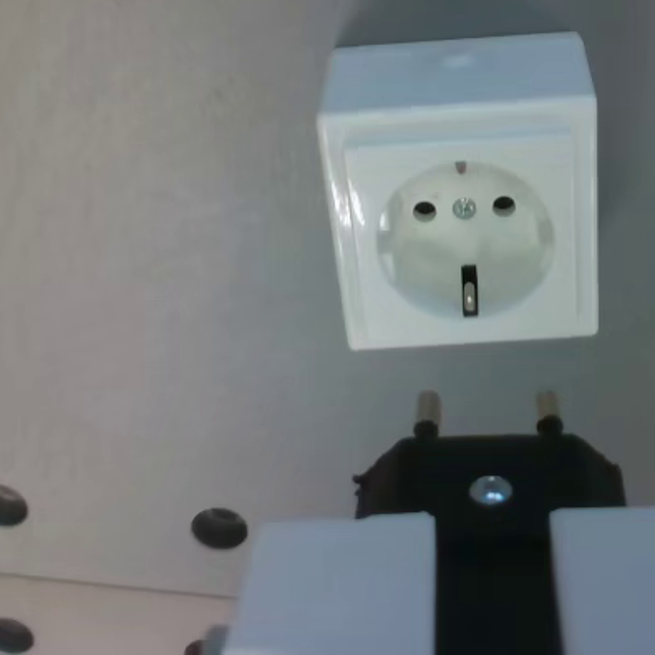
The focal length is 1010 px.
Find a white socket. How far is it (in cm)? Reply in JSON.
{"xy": [458, 145], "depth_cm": 21.5}
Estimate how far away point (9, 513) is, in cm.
32.8
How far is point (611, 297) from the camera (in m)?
0.287
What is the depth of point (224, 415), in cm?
30.8
